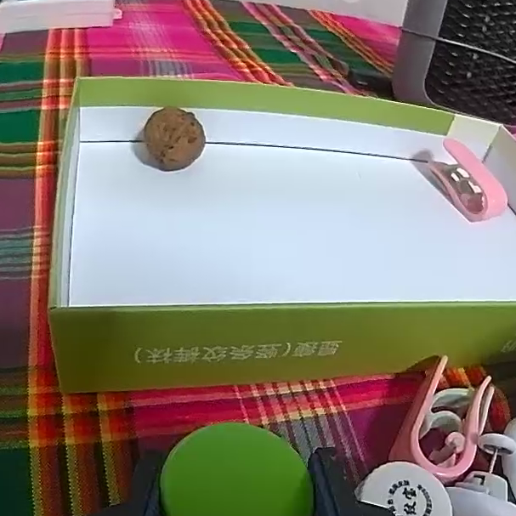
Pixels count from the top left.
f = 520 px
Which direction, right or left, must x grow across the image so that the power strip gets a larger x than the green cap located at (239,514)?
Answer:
Left.
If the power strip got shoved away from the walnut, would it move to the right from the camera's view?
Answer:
No.
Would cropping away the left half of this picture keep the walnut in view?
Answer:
No.
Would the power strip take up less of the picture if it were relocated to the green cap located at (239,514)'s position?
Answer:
No.
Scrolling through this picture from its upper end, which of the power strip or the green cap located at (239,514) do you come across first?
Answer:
The power strip.
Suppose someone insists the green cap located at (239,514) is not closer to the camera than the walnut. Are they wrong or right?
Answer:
Wrong.
